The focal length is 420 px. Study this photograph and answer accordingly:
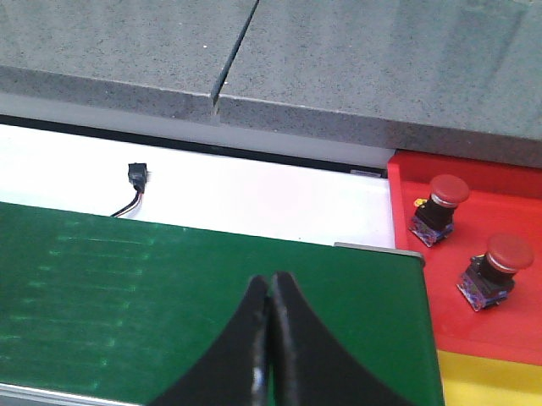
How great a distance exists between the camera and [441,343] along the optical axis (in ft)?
1.135

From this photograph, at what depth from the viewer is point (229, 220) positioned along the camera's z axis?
0.465 meters

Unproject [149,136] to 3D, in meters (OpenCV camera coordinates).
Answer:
(-0.157, -0.075, 0.553)

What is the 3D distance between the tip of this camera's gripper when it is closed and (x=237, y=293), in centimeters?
21.4

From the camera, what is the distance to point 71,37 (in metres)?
0.541

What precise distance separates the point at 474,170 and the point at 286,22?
0.331m

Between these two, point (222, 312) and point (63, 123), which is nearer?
point (222, 312)

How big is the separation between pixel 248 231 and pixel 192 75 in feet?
0.646

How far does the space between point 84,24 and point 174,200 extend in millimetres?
289

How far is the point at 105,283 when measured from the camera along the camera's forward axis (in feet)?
1.057

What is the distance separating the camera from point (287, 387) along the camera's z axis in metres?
0.067

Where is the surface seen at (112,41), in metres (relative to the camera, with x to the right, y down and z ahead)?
(-0.201, -0.196, 0.542)

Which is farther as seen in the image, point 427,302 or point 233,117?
point 233,117

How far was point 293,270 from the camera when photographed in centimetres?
34.1

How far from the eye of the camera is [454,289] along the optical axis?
41.6 centimetres

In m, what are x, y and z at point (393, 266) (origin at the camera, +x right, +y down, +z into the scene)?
(0.105, 0.061, 0.350)

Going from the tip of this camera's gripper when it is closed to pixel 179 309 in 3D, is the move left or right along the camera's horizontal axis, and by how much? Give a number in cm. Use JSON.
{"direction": "left", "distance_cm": 6.9}

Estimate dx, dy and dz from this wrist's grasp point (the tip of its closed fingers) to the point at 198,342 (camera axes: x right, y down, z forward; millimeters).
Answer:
(-52, 73, 179)

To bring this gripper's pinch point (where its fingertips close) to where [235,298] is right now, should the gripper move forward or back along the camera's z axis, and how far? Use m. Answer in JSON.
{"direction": "forward", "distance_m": 0.204}

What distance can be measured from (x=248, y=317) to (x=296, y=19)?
60.6 centimetres

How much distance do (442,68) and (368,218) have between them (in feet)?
0.741

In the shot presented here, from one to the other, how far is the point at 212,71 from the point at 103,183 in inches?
7.31

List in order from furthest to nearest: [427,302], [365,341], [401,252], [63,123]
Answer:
[63,123], [401,252], [427,302], [365,341]

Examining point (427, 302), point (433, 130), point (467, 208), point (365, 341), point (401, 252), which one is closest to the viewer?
point (365, 341)

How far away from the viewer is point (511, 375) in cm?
34.5

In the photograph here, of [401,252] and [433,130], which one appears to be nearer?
[401,252]

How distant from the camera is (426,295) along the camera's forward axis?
33.6 centimetres
